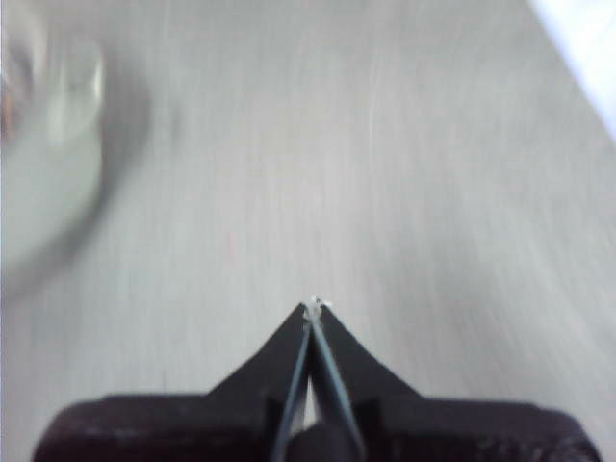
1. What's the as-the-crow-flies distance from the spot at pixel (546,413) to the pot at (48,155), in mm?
386 millimetres or so.
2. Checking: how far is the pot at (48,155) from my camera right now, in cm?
Close to 34.6 centimetres.
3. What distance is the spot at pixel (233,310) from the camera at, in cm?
39.1 centimetres or so.
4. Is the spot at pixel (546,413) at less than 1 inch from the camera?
no
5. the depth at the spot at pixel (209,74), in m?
Looks like 0.549 metres.
